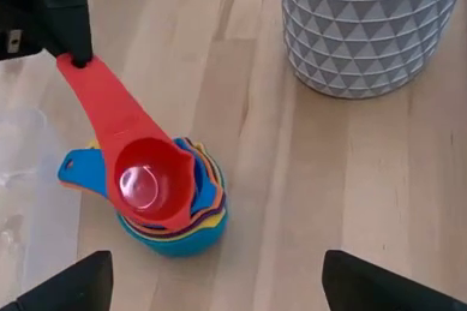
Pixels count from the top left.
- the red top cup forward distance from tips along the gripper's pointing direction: 187 millimeters
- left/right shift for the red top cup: 33 millimeters to the left
